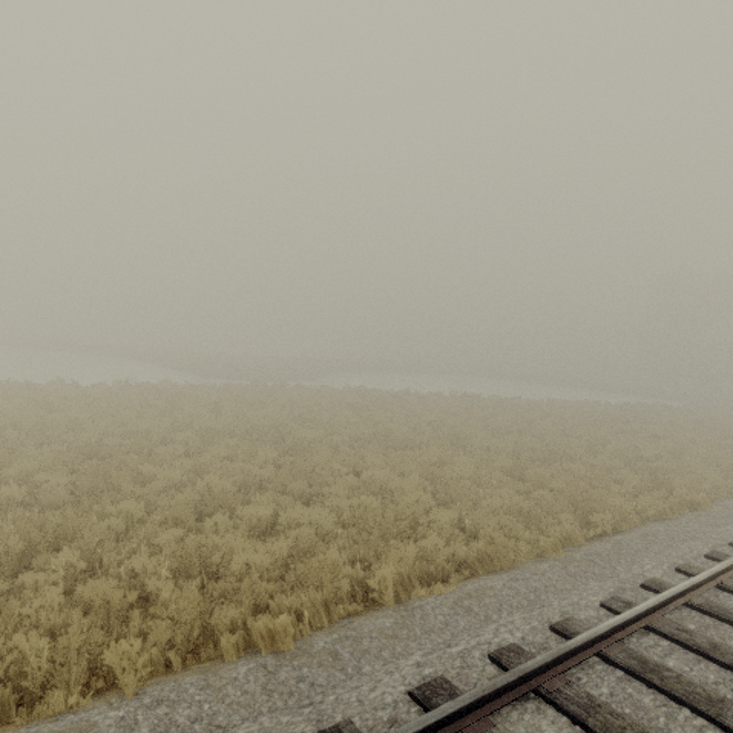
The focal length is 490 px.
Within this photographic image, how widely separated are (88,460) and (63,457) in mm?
534

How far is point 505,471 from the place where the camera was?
14536 mm

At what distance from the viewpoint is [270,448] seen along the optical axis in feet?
45.9

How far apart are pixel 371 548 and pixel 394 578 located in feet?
4.14

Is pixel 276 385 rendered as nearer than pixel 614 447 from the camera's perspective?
No

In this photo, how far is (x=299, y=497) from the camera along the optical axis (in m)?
11.0

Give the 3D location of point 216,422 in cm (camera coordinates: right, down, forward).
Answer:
(-539, 208, 1728)

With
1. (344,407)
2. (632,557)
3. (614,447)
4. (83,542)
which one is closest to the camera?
(83,542)

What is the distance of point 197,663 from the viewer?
17.1ft

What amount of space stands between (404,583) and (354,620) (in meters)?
1.29

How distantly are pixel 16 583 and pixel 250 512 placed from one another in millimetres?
3703

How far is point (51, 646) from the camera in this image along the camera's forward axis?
16.0 feet

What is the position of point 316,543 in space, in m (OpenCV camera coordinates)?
(-0.83, 2.91, 7.81)

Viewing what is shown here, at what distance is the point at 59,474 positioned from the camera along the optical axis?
10140 mm

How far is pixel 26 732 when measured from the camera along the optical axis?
3723 mm

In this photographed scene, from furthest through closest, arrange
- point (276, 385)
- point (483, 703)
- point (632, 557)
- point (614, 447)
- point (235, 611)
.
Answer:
point (276, 385) → point (614, 447) → point (632, 557) → point (235, 611) → point (483, 703)

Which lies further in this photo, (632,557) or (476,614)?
(632,557)

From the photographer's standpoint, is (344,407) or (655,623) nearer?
(655,623)
